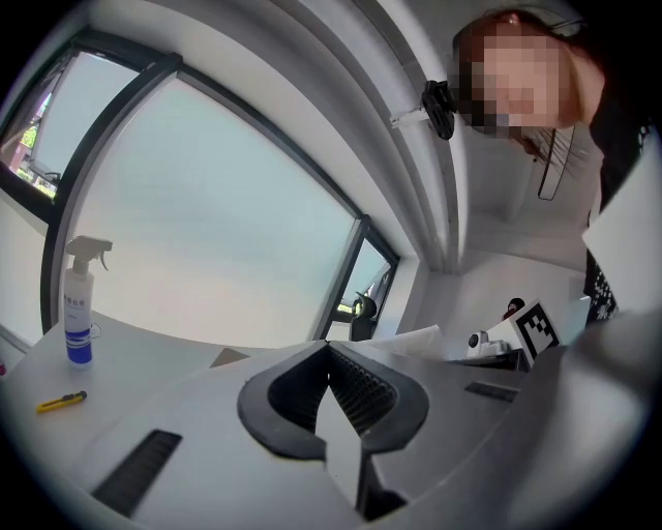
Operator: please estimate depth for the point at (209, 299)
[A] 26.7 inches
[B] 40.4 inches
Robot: A
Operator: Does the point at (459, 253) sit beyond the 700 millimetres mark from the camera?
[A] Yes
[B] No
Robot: A
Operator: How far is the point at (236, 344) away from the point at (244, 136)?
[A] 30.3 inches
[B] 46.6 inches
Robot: B
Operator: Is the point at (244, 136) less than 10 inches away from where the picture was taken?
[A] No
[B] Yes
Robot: A
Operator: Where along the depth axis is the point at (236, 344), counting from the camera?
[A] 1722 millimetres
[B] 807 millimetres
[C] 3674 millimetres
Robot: B
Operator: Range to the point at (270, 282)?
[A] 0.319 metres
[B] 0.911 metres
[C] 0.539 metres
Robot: B
